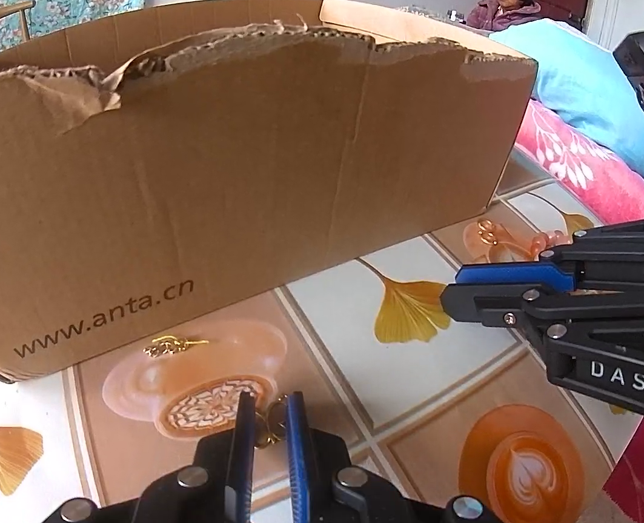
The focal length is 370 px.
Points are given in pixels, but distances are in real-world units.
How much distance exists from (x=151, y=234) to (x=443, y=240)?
0.166m

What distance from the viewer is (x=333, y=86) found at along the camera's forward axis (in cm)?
11.6

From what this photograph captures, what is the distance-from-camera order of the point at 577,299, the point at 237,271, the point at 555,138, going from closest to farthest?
the point at 577,299 < the point at 237,271 < the point at 555,138

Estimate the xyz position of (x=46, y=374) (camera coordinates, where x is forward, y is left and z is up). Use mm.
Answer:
(119, 114, -44)

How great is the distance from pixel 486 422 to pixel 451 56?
151mm

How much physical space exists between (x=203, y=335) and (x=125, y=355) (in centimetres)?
3.5

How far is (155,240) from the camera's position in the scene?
116 millimetres

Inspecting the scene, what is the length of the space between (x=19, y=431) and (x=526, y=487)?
8.13 inches

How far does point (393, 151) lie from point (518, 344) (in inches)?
4.35

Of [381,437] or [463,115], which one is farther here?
[463,115]

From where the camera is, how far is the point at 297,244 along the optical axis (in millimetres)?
160

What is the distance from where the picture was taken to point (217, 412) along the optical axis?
124 millimetres

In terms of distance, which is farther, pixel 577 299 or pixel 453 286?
pixel 453 286

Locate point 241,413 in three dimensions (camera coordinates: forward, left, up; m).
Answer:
(0.105, 0.024, -0.046)

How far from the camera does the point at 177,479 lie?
69mm

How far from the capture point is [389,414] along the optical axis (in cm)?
13.3

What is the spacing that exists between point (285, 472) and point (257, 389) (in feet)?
0.112

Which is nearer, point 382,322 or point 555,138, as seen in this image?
point 382,322

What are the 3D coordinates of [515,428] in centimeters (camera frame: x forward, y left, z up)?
(13.3, -8.6, -6.6)

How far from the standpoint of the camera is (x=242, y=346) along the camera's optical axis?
0.481 feet

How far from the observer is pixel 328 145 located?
0.133 meters

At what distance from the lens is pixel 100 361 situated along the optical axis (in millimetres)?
130

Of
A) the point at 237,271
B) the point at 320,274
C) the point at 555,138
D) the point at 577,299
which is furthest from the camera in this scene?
the point at 555,138
